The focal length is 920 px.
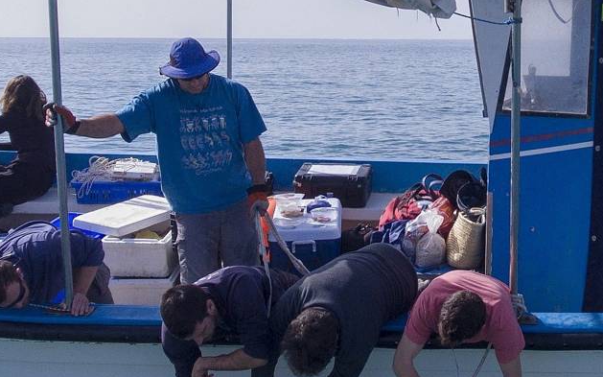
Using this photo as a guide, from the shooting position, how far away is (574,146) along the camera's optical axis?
4836mm

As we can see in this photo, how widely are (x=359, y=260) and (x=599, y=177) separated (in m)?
1.48

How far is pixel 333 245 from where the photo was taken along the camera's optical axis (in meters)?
5.64

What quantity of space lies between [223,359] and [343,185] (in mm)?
2557

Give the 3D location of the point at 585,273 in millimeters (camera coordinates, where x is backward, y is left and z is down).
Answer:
(-4888, -1506, 453)

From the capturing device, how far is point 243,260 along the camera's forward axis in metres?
4.99

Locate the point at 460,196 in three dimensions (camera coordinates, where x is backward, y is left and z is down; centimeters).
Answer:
(-551, -95, 5)

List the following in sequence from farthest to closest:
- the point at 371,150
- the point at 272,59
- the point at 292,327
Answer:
the point at 272,59 > the point at 371,150 > the point at 292,327

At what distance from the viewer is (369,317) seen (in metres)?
4.06

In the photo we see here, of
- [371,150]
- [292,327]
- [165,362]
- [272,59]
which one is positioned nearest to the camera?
[292,327]

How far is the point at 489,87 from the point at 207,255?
1.75 meters

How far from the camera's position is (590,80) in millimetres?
4790

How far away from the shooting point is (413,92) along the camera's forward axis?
3023 centimetres

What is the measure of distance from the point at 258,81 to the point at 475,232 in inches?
1169

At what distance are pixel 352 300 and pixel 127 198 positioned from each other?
3.13m

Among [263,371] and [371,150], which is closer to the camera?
[263,371]

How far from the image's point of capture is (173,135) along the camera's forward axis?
4825 mm

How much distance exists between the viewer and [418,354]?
176 inches

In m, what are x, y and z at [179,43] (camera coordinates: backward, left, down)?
(-4.76, 0.63, -0.75)

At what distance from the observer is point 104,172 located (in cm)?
699

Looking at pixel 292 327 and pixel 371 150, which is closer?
pixel 292 327

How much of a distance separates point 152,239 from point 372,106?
2071 centimetres
